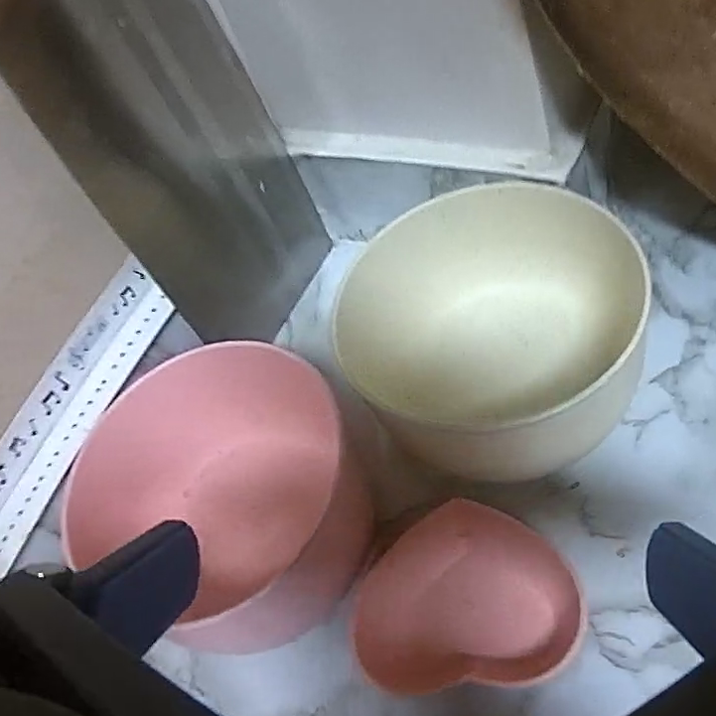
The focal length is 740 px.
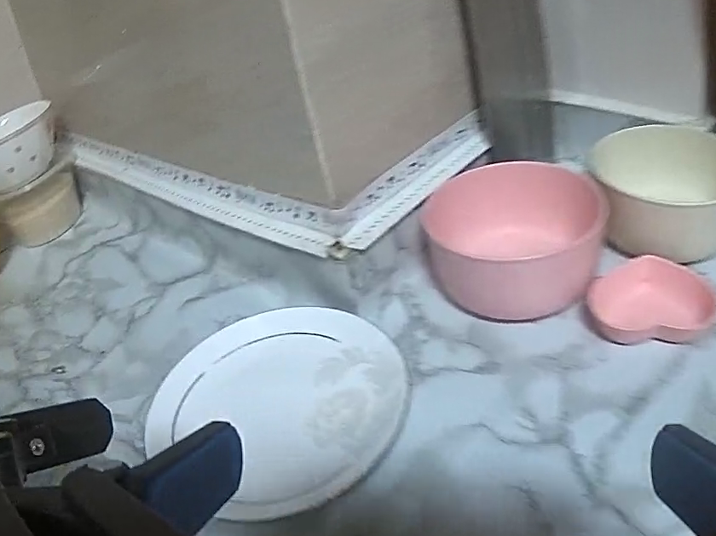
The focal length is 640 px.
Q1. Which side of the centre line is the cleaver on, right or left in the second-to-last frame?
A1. left

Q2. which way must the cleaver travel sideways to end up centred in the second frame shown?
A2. left

